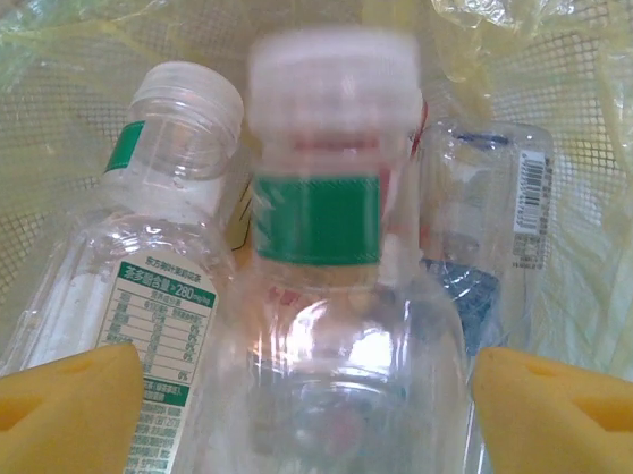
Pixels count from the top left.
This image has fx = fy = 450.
Only counting the approach direction, the yellow-green liner located at (x=575, y=32) is forward of the fingertip plane by 6.5 centimetres.
Laterally, the yellow-green liner located at (x=575, y=32) lies away from the gripper tips by 7.6 centimetres to the right.
In the gripper's frame, the yellow-green liner located at (x=575, y=32)'s up/down displacement from the approach line is 6.0 centimetres up.
